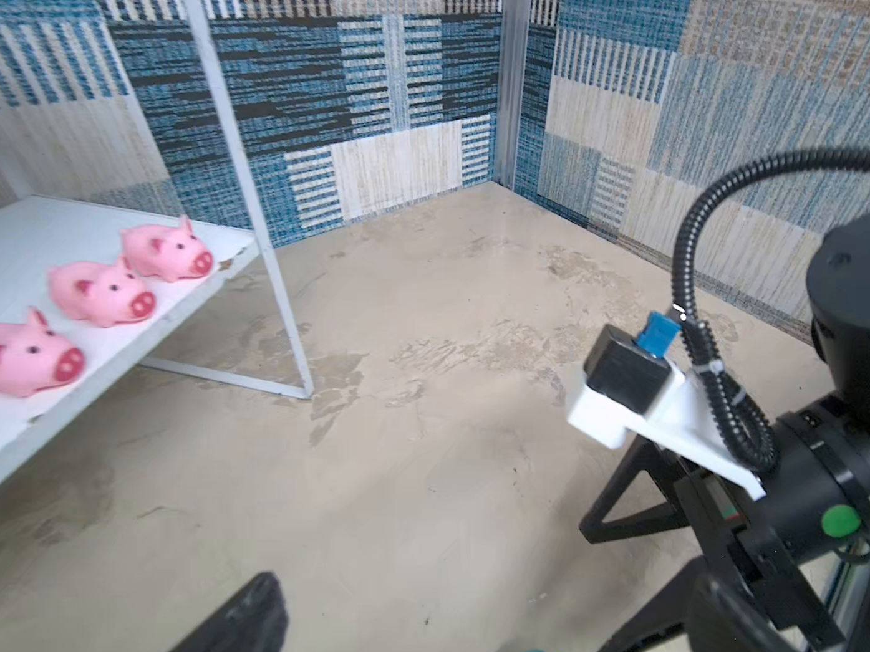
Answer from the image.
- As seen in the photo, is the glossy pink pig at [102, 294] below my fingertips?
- no
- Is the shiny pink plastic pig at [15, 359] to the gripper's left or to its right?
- left
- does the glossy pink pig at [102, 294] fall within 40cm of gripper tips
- yes
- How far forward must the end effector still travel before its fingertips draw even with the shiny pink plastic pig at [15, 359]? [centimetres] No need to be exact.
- 11cm
